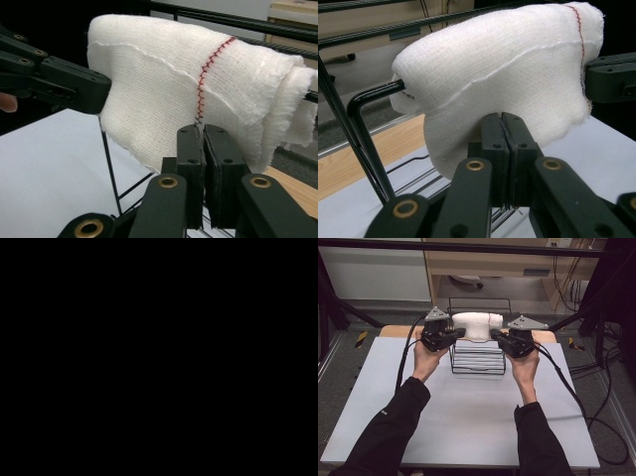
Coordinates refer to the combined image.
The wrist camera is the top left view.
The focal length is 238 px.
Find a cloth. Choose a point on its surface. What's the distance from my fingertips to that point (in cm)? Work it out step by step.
Where the fingertips would meet: at (198, 142), depth ≈ 11.2 cm
Cloth: at (167, 80), depth ≈ 12.8 cm
Forward = object depth - fingertip depth = 12.8 - 11.2 = 1.6 cm
Right of the fingertips ≈ -1.5 cm
Down from the fingertips ≈ -3.3 cm
Distance = √(forward² + right² + down²) = √(1.6² + (-1.5)² + (-3.3)²) = 4.0 cm
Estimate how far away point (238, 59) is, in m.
0.11
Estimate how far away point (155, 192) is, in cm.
6.2
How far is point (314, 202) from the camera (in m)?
0.39
